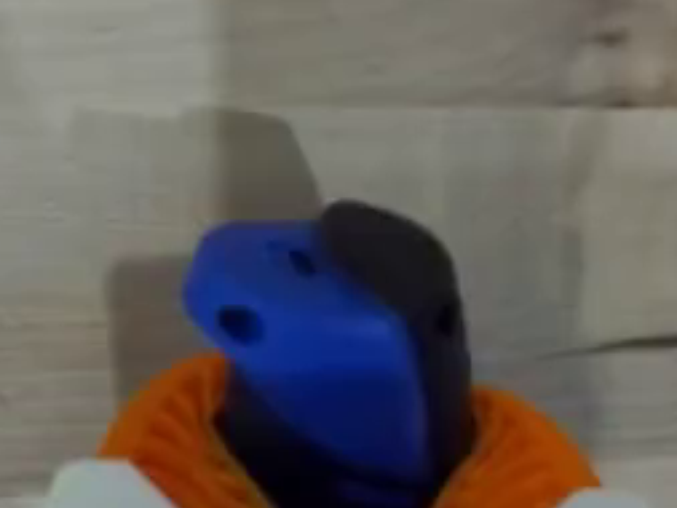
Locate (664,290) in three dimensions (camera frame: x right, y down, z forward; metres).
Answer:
(0.079, 0.009, 0.237)

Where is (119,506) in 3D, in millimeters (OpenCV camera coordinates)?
(-30, 35, 131)

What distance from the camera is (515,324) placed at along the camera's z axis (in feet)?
0.761

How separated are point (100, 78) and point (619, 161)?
0.373 ft

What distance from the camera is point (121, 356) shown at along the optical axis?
21.6 cm

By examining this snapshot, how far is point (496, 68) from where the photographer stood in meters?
0.209

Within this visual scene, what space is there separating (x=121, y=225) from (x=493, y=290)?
0.280 ft

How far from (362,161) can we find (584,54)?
0.052 metres

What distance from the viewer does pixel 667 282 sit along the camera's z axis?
0.773 feet

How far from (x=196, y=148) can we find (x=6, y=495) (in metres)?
0.094

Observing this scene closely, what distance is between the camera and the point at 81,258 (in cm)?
20.7

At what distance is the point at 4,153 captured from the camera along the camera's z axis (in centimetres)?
19.6

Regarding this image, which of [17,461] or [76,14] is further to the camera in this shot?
[17,461]

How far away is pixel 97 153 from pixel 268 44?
0.041 metres

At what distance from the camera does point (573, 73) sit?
21.3 centimetres

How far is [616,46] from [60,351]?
0.137 m

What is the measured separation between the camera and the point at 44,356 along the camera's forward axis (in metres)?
0.213

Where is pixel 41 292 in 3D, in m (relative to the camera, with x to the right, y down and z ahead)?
(-0.063, 0.008, 0.208)

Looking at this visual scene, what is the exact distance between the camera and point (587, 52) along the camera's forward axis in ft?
0.694
